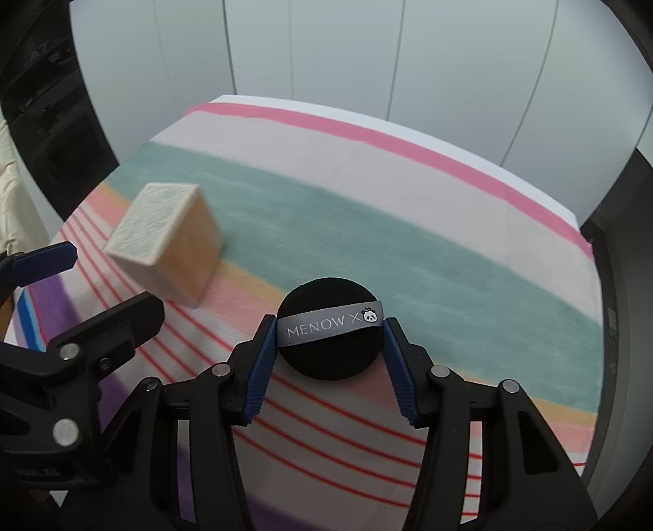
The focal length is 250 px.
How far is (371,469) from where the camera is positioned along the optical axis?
0.272ft

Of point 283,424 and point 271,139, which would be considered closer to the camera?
point 283,424

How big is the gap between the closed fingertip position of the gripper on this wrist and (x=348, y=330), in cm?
3.0

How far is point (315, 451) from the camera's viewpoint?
0.089m

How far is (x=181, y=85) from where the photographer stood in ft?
2.770

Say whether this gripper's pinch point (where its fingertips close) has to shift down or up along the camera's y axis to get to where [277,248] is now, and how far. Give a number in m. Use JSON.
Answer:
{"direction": "up", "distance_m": 0.042}

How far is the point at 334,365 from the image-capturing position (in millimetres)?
102

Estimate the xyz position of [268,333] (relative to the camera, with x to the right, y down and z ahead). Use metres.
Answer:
(-0.023, 0.030, 0.096)

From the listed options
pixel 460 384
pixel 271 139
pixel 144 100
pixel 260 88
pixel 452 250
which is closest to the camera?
pixel 460 384

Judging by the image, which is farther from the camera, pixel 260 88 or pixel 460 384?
pixel 260 88

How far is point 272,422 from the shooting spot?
0.096m

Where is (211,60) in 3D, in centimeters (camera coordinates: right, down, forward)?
(-58.7, -99.6, 87.8)

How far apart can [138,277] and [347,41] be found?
997 mm

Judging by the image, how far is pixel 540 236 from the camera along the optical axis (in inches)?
6.35

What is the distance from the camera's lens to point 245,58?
92.5 centimetres

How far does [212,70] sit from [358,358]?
1.429 metres

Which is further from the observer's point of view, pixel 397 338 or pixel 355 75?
pixel 355 75

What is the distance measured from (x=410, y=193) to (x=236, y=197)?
0.129 meters

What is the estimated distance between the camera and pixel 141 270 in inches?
3.63

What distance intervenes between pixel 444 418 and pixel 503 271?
13.3 centimetres

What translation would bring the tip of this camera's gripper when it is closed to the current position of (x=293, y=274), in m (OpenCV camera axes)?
(-0.020, -0.027, 0.009)

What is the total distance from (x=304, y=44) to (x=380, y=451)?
1172mm

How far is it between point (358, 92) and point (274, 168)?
0.876m

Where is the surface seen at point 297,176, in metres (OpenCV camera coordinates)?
(-0.022, -0.061, 0.184)

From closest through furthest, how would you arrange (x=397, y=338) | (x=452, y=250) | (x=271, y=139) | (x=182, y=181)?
(x=397, y=338)
(x=452, y=250)
(x=182, y=181)
(x=271, y=139)

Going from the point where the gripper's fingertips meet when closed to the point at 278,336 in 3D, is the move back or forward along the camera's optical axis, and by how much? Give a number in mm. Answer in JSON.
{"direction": "back", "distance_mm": 26}

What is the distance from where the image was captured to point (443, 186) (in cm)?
18.5
